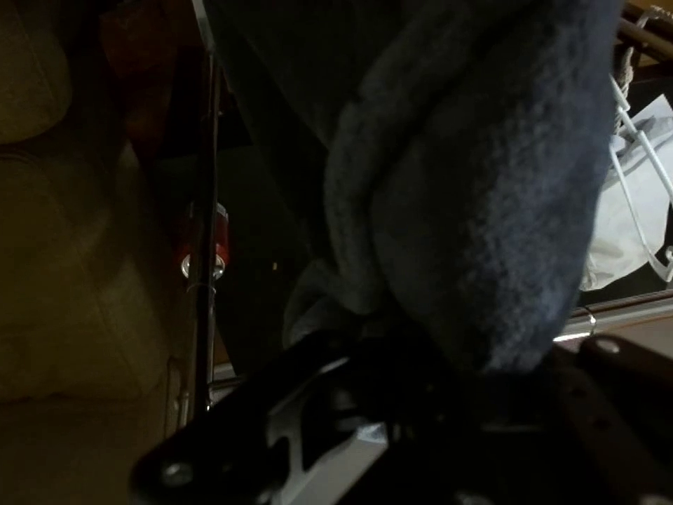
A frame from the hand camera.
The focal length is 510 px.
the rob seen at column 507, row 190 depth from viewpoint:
9.1 cm
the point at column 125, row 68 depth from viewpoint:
96.5 cm
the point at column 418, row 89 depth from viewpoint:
9.4 cm
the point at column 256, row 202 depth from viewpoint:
74.7 cm
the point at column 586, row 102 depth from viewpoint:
8.7 cm
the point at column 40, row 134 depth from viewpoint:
67.5 cm
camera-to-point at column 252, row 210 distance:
75.5 cm
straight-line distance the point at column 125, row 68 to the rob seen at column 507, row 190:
102.6 cm
